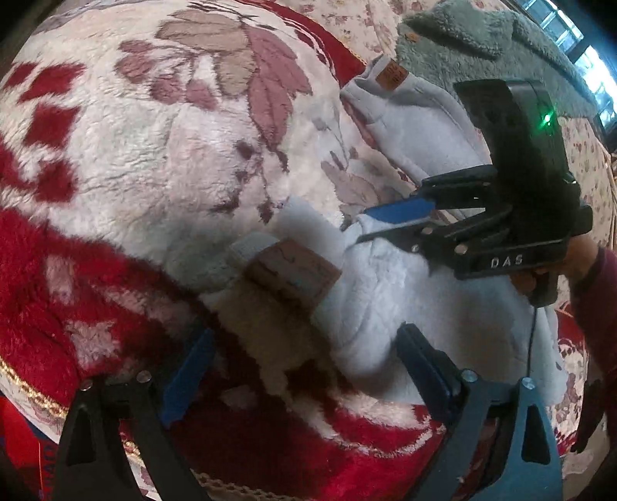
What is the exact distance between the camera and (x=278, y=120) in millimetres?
152

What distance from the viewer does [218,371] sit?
0.339 feet

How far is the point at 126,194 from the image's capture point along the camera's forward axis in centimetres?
7.2

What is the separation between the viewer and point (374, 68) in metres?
0.22

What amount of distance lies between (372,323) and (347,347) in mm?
18

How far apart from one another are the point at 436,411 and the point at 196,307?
4.60 inches

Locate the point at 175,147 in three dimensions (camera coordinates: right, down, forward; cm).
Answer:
(-6.1, -5.2, 8.8)

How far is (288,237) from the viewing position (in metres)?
0.15

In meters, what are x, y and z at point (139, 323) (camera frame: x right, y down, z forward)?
(-0.071, 0.027, 0.079)

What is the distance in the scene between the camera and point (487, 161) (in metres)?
0.32

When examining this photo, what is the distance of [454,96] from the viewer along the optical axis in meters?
0.27

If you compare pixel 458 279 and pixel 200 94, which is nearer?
pixel 200 94

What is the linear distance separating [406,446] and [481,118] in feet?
0.72

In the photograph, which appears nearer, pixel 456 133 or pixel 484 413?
pixel 484 413

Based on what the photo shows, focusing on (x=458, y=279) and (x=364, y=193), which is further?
(x=364, y=193)

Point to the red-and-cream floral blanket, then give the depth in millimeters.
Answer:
[116,162], 65 millimeters

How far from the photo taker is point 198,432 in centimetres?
8.0

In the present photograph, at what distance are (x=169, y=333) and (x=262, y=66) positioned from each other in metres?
0.19
